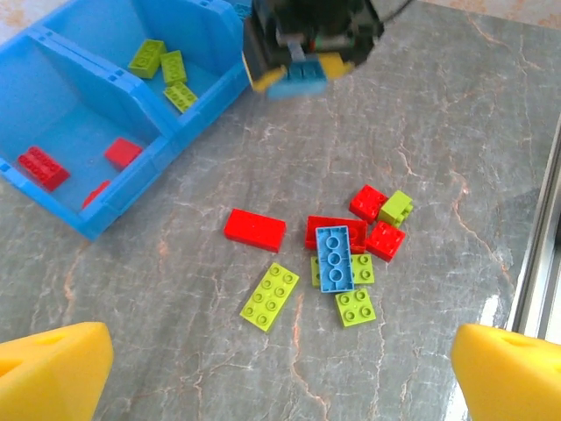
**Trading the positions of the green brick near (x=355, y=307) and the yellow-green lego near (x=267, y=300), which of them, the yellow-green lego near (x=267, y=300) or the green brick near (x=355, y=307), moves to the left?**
the green brick

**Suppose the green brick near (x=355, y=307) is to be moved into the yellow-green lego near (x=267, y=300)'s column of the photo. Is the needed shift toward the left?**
yes

